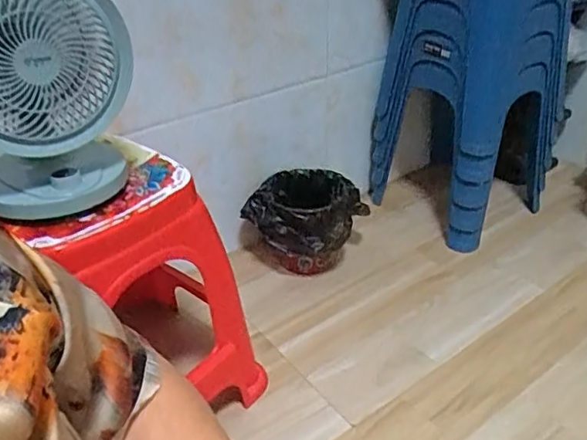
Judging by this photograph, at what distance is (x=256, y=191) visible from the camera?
47.84 inches

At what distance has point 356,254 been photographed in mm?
1366

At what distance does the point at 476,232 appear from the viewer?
1275 millimetres

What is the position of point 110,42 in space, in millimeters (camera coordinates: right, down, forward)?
(-223, -218, 689)

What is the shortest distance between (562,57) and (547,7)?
0.802 feet

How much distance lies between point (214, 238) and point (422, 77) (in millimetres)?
688

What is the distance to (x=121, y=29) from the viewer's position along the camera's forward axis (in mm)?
686

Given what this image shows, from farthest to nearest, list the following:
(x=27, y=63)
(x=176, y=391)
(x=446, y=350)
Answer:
1. (x=446, y=350)
2. (x=27, y=63)
3. (x=176, y=391)

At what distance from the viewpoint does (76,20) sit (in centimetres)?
67.2

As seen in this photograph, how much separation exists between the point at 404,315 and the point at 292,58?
588 millimetres

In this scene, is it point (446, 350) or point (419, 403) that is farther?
point (446, 350)

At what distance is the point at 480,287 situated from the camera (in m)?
1.22

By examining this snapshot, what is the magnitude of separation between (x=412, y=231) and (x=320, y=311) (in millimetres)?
330

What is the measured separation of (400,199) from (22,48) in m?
1.06

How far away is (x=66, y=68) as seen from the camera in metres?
0.70

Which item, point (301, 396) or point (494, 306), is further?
point (494, 306)

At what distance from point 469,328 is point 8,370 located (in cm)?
106.8

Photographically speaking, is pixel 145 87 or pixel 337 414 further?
pixel 145 87

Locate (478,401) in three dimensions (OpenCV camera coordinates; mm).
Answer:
(340, 333, 1025)

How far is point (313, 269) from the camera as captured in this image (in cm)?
129.1

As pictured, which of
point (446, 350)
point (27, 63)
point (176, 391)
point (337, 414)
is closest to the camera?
point (176, 391)

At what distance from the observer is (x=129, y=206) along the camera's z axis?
755mm

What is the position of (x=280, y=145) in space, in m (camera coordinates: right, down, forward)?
(-0.033, -0.196, 1.474)
